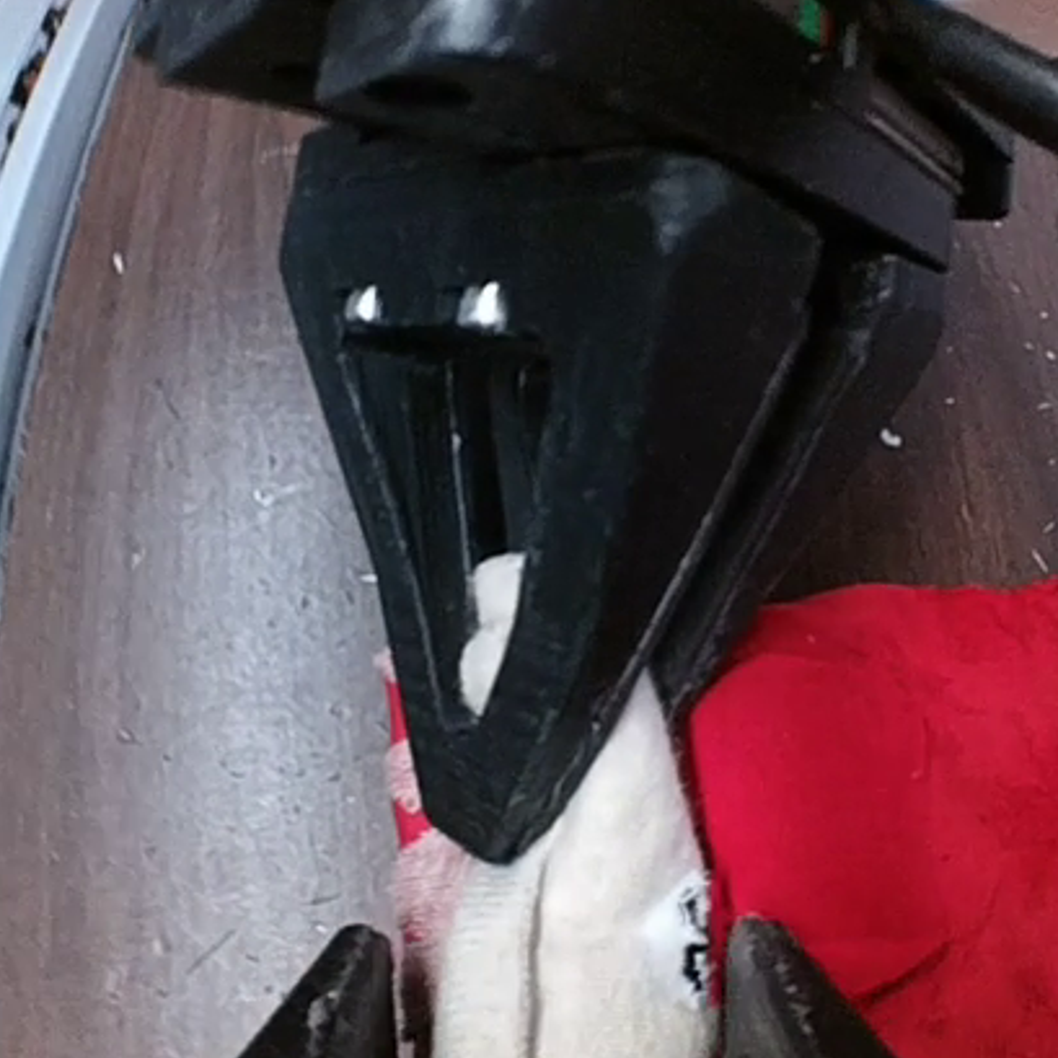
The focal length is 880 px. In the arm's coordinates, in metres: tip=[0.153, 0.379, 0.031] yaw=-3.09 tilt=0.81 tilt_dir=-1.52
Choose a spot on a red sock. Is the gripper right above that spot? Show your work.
Red sock: at (1048, 818)
Going straight down, the gripper lands at: (561, 967)
Offset right in the picture ≈ 0.069 m
Offset up in the picture ≈ 0.012 m
Picture right, in the arm's axes = (cos(yaw), sin(yaw)) = (cos(-3.09), sin(-3.09)) = (-0.999, -0.052)
Picture up, in the arm's axes = (-sin(yaw), cos(yaw)) = (0.052, -0.999)
Move = offset right × picture right + offset up × picture up = 0.069 × (-0.999, -0.052) + 0.012 × (0.052, -0.999) = (-0.068, -0.016) m
Goal = tip + move = (0.153, 0.379) + (-0.068, -0.016) = (0.085, 0.363) m
Length of the move = √((-0.068)² + (-0.016)²) = 0.070 m
Lined up (within 0.02 m)? 0.070 ≥ 0.02, so no
